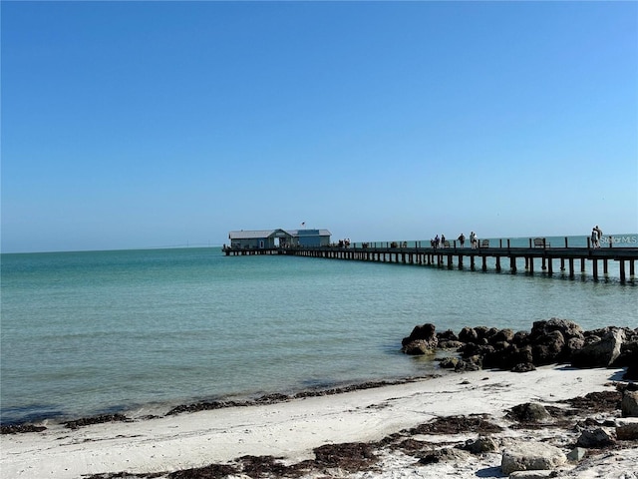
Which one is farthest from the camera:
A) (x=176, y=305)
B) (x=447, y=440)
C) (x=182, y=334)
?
(x=176, y=305)

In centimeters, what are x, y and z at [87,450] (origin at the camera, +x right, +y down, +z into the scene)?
(-285, 259, 767)

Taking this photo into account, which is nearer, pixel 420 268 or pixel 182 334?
pixel 182 334

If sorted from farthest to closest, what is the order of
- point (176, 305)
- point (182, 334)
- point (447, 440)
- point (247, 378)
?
1. point (176, 305)
2. point (182, 334)
3. point (247, 378)
4. point (447, 440)

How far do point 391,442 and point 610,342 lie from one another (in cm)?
626

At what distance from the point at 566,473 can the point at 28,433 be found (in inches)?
294

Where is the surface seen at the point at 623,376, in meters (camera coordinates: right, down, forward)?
(5.01, 2.26, 10.28)

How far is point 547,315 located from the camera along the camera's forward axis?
2034cm

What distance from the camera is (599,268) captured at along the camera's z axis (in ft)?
148

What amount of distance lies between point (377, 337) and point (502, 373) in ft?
18.2

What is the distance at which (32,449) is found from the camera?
8047mm

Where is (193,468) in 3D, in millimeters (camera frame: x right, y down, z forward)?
(-1337, 2444, 6672)

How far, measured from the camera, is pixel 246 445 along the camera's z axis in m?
7.47

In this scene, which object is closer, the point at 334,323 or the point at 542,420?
the point at 542,420

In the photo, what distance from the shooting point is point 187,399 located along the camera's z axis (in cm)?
1097

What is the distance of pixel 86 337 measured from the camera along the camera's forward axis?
18.8m

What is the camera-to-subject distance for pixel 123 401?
10969 millimetres

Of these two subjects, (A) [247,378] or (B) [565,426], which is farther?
(A) [247,378]

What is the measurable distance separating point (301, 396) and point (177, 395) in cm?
230

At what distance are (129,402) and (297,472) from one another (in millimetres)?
5485

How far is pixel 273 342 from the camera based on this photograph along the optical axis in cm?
1648

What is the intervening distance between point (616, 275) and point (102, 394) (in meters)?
31.6

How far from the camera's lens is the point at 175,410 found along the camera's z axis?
10.1 m
